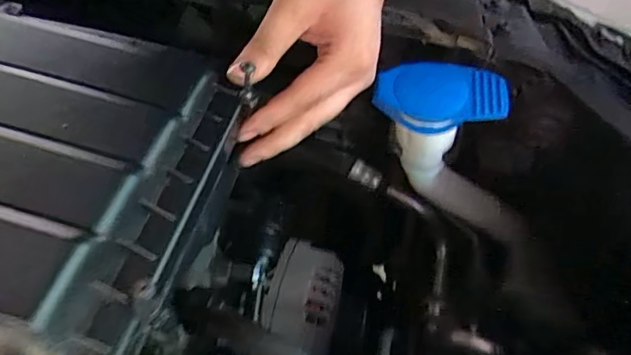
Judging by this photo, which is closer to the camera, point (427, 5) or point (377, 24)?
point (377, 24)

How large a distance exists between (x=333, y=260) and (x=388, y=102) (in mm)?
182

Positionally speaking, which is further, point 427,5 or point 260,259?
point 427,5

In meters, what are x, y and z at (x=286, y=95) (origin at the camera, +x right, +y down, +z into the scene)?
(-0.018, -0.051, 0.319)

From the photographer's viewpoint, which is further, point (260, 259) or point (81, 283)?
point (260, 259)

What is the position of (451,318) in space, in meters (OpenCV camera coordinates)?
(0.141, 0.145, 0.532)

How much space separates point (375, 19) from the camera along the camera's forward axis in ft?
1.116

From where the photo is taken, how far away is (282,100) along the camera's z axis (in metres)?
0.319

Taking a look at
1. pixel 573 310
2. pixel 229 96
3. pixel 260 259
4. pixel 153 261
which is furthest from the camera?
pixel 573 310

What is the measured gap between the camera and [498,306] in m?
0.537

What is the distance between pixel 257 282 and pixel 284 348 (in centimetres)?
12.5

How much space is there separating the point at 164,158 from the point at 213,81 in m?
0.066

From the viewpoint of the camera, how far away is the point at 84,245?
225 mm

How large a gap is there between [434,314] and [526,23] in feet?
0.987

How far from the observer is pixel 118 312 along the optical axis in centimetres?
22.8

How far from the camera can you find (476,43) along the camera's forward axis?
411 mm

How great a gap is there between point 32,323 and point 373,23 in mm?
256

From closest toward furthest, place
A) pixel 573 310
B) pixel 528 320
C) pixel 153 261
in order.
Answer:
1. pixel 153 261
2. pixel 573 310
3. pixel 528 320

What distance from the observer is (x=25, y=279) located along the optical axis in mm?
265

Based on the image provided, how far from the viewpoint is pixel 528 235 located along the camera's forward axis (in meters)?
0.540

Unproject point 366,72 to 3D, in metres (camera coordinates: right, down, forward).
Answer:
(0.033, -0.068, 0.334)

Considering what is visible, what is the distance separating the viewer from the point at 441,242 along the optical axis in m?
0.587

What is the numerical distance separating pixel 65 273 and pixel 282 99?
161 mm
